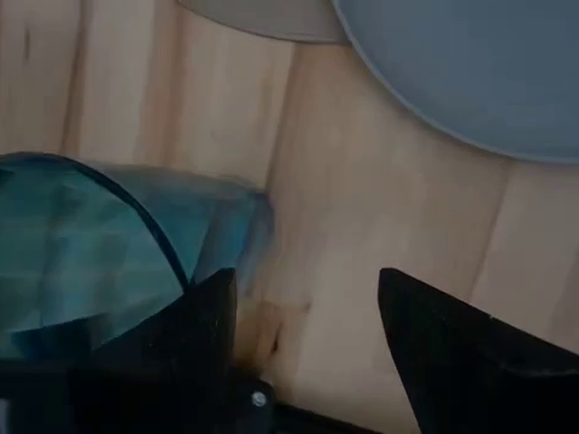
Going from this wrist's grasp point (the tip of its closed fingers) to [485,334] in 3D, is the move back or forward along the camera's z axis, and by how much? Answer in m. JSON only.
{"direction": "back", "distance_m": 0.041}

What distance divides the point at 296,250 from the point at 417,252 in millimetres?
76

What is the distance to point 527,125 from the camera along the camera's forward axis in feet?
0.70

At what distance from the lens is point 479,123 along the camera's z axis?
0.703ft

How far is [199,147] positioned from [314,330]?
0.469 ft

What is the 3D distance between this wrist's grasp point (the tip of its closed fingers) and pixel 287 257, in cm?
14.7

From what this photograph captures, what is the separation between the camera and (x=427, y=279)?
0.24 meters

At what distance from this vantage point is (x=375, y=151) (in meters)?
0.24

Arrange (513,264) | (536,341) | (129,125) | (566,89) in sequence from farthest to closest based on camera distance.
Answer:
(129,125)
(513,264)
(566,89)
(536,341)

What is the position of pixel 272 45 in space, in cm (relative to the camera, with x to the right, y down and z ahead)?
(-1.1, -10.5, 23.7)

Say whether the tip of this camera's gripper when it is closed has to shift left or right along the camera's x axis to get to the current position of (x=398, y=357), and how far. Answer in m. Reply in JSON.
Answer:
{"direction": "right", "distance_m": 0.020}

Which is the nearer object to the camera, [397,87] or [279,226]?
[397,87]

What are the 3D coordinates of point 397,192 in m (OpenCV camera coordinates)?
(0.065, -0.015, 0.239)

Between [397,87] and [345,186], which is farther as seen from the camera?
[345,186]

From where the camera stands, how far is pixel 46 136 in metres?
0.27

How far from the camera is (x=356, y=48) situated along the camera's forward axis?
0.21m

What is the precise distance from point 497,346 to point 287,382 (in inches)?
8.99

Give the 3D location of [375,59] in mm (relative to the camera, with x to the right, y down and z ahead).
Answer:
(47, -86, 214)

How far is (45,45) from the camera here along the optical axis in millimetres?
261

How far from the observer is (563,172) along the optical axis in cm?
22.3

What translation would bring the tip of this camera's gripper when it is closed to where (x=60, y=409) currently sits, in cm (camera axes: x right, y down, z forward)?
(-2.7, -0.3, -7.6)

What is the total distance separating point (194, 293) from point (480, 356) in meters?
0.06

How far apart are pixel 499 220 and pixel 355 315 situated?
10.5 cm

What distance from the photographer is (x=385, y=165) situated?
0.780 feet

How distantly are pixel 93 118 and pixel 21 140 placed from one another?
0.06 meters

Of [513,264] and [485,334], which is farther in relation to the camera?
[513,264]

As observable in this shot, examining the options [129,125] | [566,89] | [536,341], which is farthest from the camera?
[129,125]
